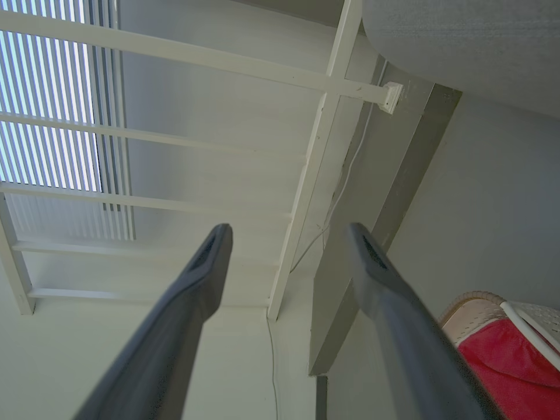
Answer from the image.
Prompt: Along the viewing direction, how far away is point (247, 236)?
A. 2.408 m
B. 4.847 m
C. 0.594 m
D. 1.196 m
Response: D

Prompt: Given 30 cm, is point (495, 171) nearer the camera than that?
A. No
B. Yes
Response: A

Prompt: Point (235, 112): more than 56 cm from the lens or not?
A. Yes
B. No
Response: A

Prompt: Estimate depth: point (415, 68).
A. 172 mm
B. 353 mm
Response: B

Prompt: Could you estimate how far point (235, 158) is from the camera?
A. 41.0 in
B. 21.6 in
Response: A

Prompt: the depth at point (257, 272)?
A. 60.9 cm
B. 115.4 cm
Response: B

